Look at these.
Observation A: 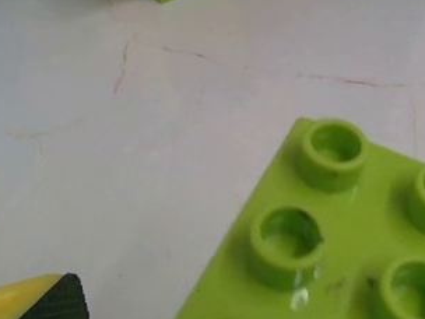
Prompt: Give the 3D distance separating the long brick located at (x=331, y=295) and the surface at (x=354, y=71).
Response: approx. 203 mm

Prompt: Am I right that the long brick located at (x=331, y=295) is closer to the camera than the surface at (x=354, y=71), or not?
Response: yes

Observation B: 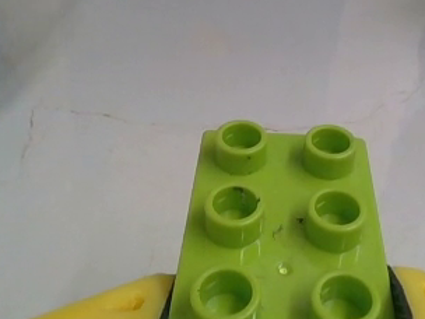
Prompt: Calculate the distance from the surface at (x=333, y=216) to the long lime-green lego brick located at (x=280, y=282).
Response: approx. 17 mm

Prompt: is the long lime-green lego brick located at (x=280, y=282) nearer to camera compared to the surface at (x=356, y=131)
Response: yes

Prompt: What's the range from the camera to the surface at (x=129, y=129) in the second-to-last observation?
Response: approx. 228 mm

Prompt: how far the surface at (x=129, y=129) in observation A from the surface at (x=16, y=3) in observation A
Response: approx. 111 mm

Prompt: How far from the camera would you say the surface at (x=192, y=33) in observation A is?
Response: approx. 271 mm

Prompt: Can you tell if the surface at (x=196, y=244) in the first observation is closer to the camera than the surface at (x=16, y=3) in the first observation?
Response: yes

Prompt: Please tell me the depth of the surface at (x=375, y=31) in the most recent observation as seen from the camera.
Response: approx. 353 mm

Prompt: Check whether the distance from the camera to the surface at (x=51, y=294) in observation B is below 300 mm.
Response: yes

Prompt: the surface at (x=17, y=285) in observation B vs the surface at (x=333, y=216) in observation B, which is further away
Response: the surface at (x=17, y=285) in observation B

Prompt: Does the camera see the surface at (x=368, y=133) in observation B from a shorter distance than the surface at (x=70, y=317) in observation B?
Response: no

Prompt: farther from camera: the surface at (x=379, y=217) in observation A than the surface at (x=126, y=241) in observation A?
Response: no

